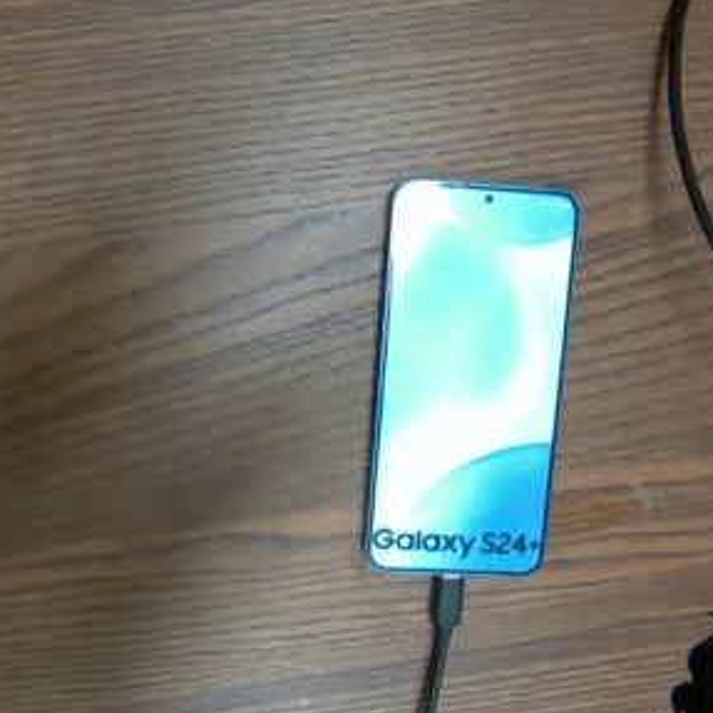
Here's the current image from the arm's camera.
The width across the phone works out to 2.9 inches.
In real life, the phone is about 6.2 inches long.
